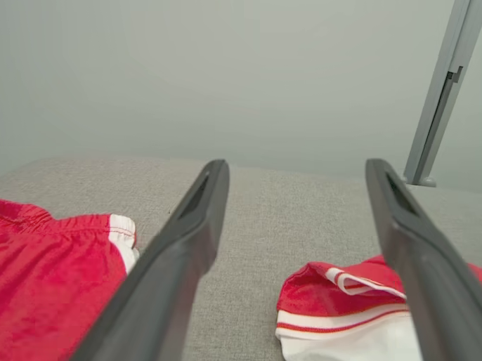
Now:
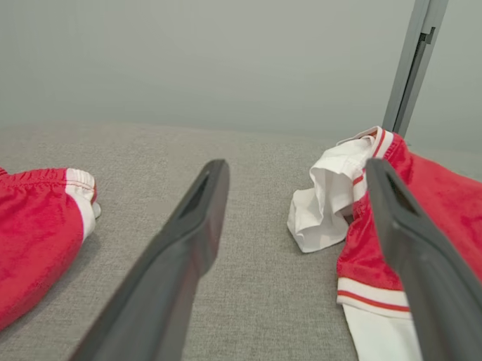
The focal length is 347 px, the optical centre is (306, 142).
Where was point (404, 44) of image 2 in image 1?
[430, 83]
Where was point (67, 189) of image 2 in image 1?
[111, 237]
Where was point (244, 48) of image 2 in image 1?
[273, 84]
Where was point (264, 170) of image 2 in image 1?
[296, 214]
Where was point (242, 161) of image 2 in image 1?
[274, 203]
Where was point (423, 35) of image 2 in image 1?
[450, 74]
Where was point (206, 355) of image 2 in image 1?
out of view
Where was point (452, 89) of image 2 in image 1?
[479, 128]
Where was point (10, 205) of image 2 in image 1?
[57, 253]
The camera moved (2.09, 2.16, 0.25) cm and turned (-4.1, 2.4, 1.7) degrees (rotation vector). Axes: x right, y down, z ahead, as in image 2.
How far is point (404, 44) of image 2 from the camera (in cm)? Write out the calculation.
Match in image 1: (430, 83)
Lens distortion: small
With the camera's turn undone = (430, 83) rotated by (4.1, -2.4, -1.7) degrees = (413, 55)
Shift in y = 55 - 44 = 11 px
Pixels from centre = 55 - 142 = -87 px
Depth = (focal length × move down - pixels from centre × move ahead) / shift = (347 × 2.16 - (-87) × 0.25) / 11 = (749.52 - (-21.75)) / 11 = 771.27 / 11 = 70.1 cm
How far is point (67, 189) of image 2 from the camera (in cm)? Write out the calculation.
Match in image 1: (111, 237)
Lens distortion: small
With the camera's turn undone = (111, 237) rotated by (4.1, -2.4, -1.7) degrees = (98, 219)
Shift in x = 98 - 67 = 31 px
Pixels from centre = 98 - 306 = -208 px
Depth = (focal length × move right - pixels from centre × move ahead) / shift = (347 × 2.09 - (-208) × 0.25) / 31 = (725.23 - (-52)) / 31 = 777.23 / 31 = 25.1 cm
